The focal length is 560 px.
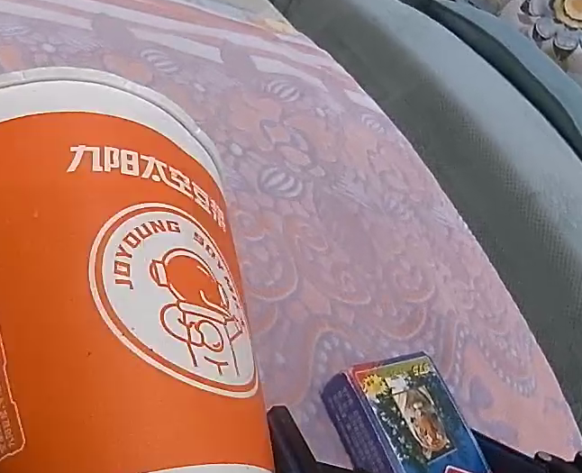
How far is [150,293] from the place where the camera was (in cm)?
9.4

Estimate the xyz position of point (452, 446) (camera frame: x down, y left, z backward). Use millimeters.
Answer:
(81, -70, -209)

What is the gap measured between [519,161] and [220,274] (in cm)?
74.2

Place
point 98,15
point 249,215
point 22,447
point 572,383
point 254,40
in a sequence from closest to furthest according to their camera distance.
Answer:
point 22,447 < point 249,215 < point 98,15 < point 254,40 < point 572,383

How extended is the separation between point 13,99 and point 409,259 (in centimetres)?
26.2

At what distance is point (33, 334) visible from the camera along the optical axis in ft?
0.28

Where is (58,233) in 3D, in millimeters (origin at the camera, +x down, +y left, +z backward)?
(-1, 42, -94)

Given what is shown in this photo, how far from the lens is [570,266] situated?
65.2 centimetres

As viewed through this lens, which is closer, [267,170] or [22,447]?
[22,447]

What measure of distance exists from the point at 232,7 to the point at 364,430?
464 millimetres

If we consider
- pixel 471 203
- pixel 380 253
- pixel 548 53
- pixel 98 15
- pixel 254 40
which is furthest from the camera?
pixel 548 53

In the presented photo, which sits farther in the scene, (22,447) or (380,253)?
(380,253)

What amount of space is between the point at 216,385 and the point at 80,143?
0.06 meters

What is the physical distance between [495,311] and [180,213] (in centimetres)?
29.6

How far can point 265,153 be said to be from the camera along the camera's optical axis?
0.33 m

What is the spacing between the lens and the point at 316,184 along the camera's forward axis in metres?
0.34

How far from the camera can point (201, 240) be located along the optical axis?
111mm

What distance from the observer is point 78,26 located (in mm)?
326

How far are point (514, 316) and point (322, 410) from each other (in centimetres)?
22.6

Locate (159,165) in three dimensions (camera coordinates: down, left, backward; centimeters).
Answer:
(-1.5, 2.7, -11.4)

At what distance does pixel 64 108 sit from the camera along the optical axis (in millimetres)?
110

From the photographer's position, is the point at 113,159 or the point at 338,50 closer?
the point at 113,159

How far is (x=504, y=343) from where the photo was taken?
1.080 ft
